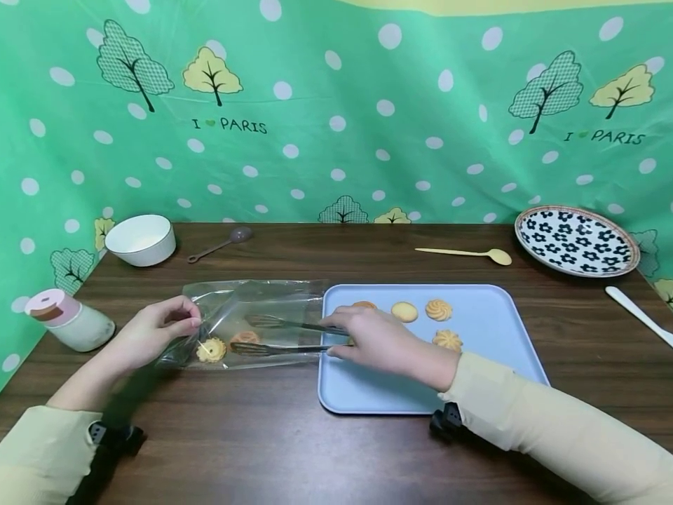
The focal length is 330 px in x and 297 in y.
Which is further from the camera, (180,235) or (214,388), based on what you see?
(180,235)

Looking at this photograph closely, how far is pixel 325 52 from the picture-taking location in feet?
1.408

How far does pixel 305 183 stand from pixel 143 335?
0.374 meters

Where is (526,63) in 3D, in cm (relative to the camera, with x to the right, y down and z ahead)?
(25.9, -28.6, 44.1)

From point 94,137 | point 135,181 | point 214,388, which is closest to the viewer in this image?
point 214,388

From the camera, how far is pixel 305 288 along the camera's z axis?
21.13 inches

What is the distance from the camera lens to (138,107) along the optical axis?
505mm

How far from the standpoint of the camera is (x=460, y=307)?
517 mm

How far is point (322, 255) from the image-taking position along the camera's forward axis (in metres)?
0.622

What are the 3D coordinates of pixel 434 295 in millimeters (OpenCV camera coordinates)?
(163, 79, 538)

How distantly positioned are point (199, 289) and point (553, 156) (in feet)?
2.137

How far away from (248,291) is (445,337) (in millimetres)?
314

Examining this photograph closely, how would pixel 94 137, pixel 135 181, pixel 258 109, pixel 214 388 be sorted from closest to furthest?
1. pixel 214 388
2. pixel 258 109
3. pixel 94 137
4. pixel 135 181

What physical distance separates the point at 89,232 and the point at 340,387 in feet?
1.780

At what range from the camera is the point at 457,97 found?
1.426ft

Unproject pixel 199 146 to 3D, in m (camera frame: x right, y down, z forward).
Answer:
(-0.228, -0.197, 0.551)

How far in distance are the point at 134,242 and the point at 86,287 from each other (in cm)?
12.4

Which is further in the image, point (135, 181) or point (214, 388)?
point (135, 181)

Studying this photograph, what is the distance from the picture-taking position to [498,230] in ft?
2.218

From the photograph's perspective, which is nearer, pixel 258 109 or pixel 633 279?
pixel 258 109

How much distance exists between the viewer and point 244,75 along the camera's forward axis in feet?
1.490

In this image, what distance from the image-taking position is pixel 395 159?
55.3 centimetres

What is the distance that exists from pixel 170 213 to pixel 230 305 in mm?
313
